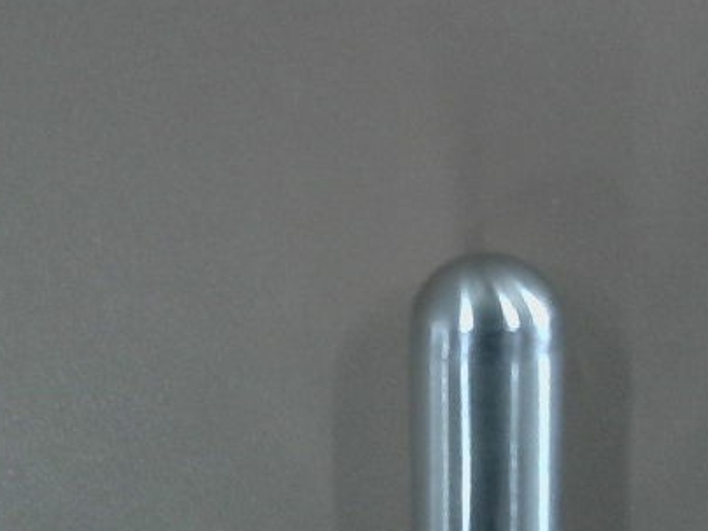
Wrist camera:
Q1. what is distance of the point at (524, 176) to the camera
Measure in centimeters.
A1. Approximately 13.8 cm.

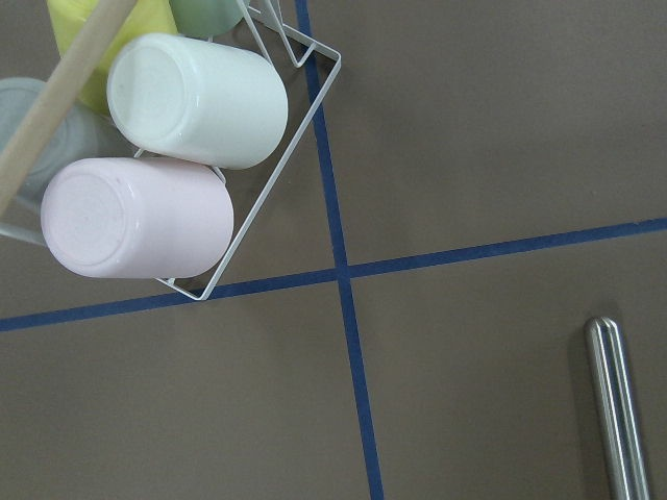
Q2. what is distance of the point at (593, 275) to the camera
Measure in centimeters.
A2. Approximately 37.5 cm.

